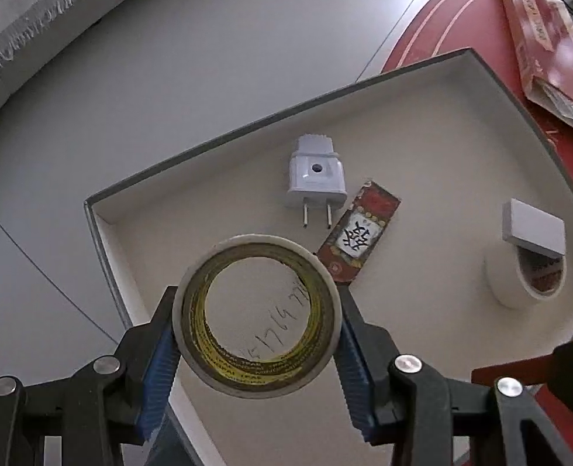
Which is closer to the camera if you compare pixel (229, 463) and pixel (463, 357)? Answer: Pixel (229, 463)
Looking at this photo, is pixel (540, 219) or pixel (522, 96) farther from where the picture was taken? Answer: Pixel (522, 96)
Has pixel (121, 67) got more than 40 centimetres of space between it and the camera? Yes or no? Answer: Yes
Which one is farther, camera-wise: pixel (485, 108) or pixel (397, 254)? Answer: Pixel (485, 108)
